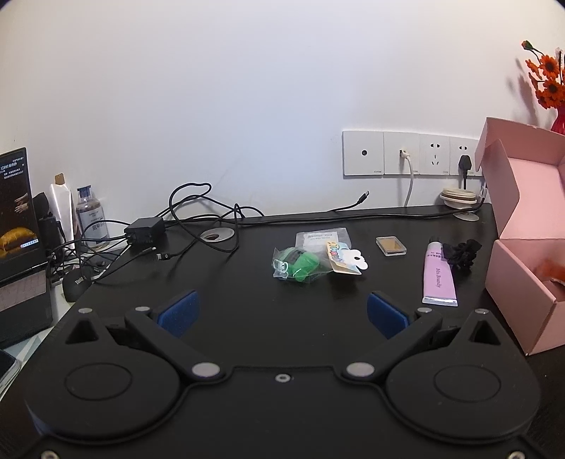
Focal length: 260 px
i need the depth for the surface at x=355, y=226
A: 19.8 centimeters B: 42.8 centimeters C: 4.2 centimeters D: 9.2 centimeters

B

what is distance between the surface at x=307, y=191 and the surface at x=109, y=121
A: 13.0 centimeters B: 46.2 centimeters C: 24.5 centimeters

B

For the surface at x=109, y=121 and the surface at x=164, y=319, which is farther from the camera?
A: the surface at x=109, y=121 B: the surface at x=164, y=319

A

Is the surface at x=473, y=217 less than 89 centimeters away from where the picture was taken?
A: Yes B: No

A

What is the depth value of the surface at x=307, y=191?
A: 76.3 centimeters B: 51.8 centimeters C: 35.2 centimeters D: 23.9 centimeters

B

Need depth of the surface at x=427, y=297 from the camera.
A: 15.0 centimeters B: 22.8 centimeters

B

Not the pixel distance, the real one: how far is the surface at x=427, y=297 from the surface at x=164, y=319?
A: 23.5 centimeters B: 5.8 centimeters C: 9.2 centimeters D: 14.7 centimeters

A

